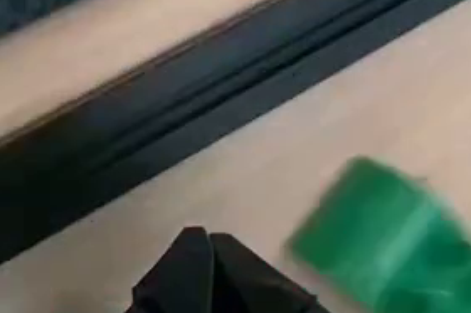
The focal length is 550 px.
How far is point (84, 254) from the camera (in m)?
0.128
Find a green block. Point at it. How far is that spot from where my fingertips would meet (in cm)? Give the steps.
Where the fingertips would meet: at (212, 260), depth ≈ 11.0 cm
Green block: at (381, 238), depth ≈ 13.2 cm
Ahead = object depth - fingertip depth = 13.2 - 11.0 = 2.2 cm
Right of the fingertips ≈ 4.3 cm
Down from the fingertips ≈ -0.1 cm
Total distance = sqrt(ahead^2 + right^2 + down^2) = sqrt(2.2^2 + 4.3^2 + (-0.1)^2) = 4.8 cm
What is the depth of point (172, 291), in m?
0.076
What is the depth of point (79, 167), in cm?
11.4
